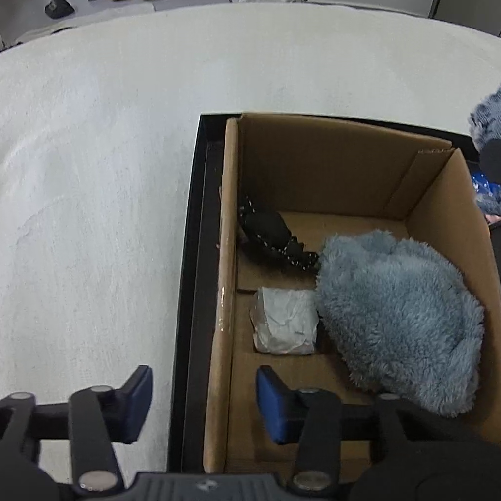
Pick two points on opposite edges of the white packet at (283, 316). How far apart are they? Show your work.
Actual size ≈ 4.1 cm
Opposite edges: (282, 354), (285, 288)
Size in the image = √((285 − 282)² + (354 − 288)²) = 66 px
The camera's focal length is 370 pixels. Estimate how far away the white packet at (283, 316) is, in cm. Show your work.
Distance from the camera = focal length × actual size / size in the image = 370 × 4.1 / 66 = 23.0 cm
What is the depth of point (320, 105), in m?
0.341
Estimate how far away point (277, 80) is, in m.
0.361
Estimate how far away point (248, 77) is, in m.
0.366
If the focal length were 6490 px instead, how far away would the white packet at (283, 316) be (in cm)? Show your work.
Distance from the camera = focal length × actual size / size in the image = 6490 × 4.1 / 66 = 403.2 cm
